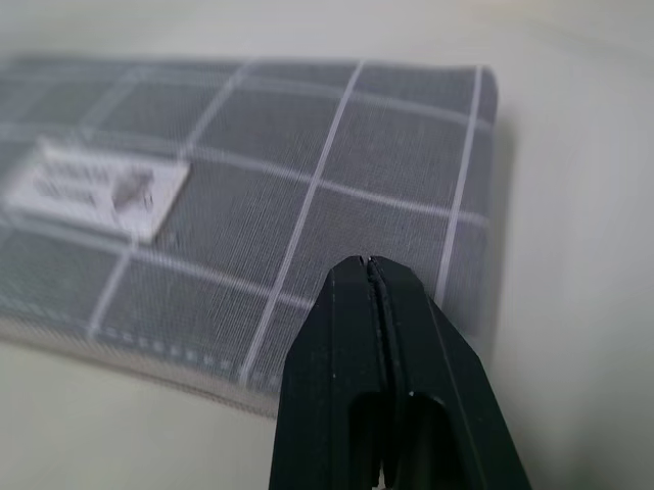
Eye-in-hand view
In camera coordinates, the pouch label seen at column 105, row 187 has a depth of 0.120 metres.
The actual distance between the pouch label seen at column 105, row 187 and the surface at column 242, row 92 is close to 0.056 metres.
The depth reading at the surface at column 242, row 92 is 0.141 metres.
